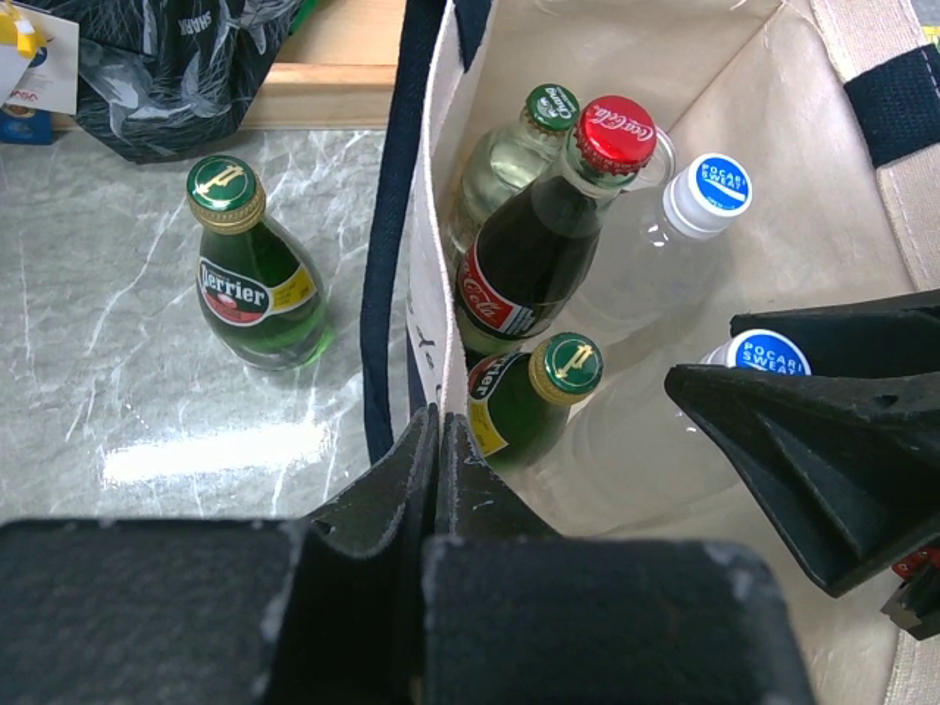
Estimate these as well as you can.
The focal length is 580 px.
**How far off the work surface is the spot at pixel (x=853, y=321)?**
It's 25.3 centimetres up.

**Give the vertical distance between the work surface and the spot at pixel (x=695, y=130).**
Its height is 14.4 centimetres.

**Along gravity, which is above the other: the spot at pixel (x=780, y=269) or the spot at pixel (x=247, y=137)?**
It's the spot at pixel (x=780, y=269).

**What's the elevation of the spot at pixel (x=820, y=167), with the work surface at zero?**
Its height is 21.2 centimetres.

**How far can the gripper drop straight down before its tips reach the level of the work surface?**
The drop is 24.5 centimetres.

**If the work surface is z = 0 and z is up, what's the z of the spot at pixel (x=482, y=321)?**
It's 11.6 centimetres up.

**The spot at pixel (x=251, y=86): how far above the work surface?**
Its height is 5.2 centimetres.

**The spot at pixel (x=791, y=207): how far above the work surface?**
It's 19.3 centimetres up.

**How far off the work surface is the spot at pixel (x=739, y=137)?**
Its height is 17.6 centimetres.

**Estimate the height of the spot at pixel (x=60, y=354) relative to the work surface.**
It's 0.0 centimetres up.

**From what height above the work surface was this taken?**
The camera is at 39.2 centimetres.

